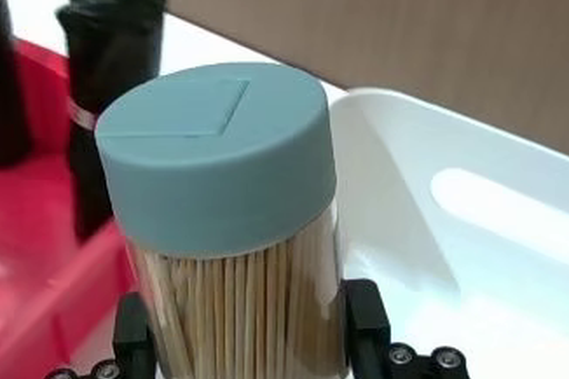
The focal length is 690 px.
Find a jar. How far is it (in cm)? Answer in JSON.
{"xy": [215, 152], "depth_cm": 11.8}
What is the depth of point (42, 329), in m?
0.298
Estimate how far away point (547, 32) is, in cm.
41.1
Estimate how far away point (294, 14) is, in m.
0.516
